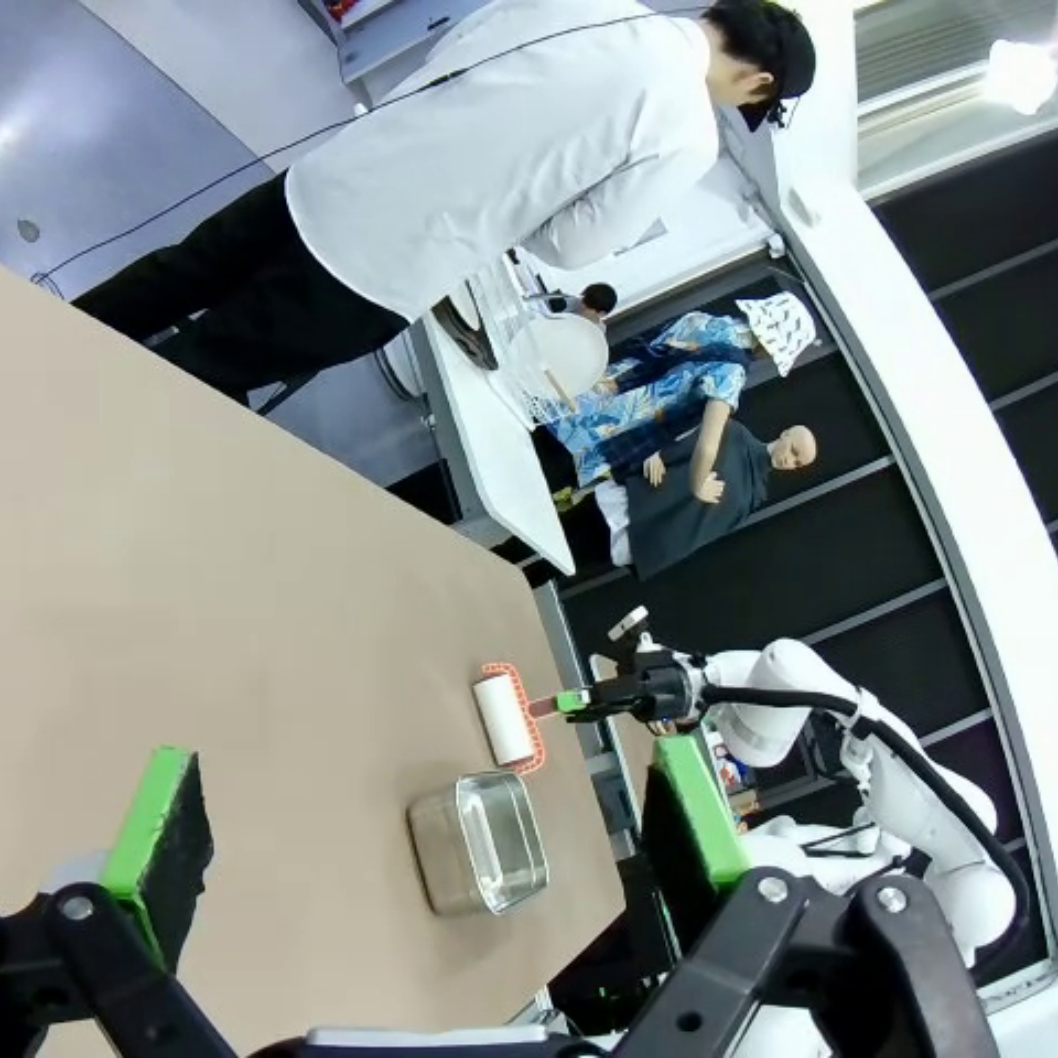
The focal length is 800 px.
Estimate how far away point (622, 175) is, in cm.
102.9
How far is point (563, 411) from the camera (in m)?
2.23
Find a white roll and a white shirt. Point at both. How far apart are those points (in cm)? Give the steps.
White roll: pixel (512, 743), depth: about 90.9 cm
White shirt: pixel (560, 144), depth: about 100.0 cm
Offset across the image: about 78.8 cm
Depth offset = 100.0 - 90.9 = 9.1 cm
Straight-line distance = sqrt(offset across the image^2 + depth offset^2) = sqrt(78.8^2 + 9.1^2) = 79.3 cm
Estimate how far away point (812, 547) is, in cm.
302.1
